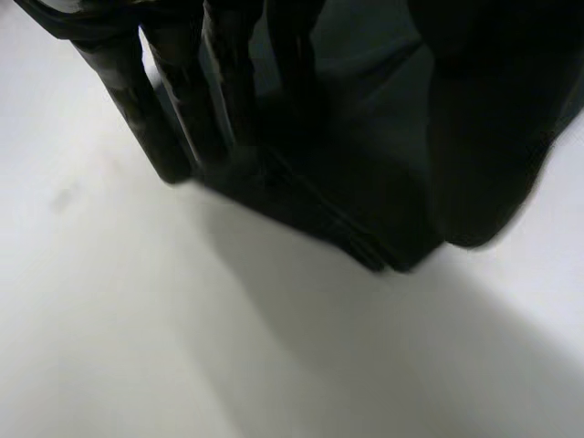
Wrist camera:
the point at [160, 325] range from camera ... 20 centimeters
the point at [68, 206]/the point at [133, 302] closer to camera ... the point at [133, 302]
range delta the point at [132, 182] minus the point at [273, 282] ... 6 centimeters
straight-line distance the point at [227, 332] to the point at [160, 325] ... 4 centimeters
est. distance the point at [68, 206] to the point at [273, 282] ... 17 centimeters
the point at [227, 332] depth estimate ... 19 centimeters
camera-to-point at [27, 226] distance ... 27 centimeters
